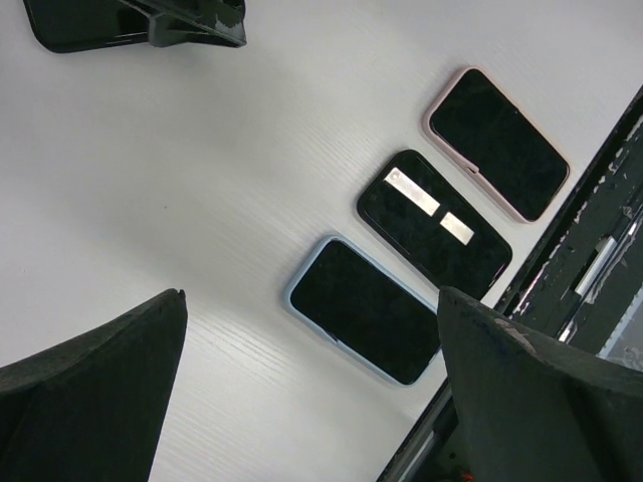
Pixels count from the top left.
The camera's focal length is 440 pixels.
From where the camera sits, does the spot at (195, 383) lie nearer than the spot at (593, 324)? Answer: yes
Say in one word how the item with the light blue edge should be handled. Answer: Gently
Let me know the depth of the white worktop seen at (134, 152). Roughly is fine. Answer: around 33 cm
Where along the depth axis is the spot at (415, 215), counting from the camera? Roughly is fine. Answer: around 38 cm
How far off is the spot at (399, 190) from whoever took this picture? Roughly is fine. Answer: around 38 cm
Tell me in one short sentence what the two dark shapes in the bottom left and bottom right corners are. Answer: They are the dark fingers of the gripper.
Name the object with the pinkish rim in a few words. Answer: A smartphone, lying screen up
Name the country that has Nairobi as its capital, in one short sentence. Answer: Nairobi is the capital of Kenya.
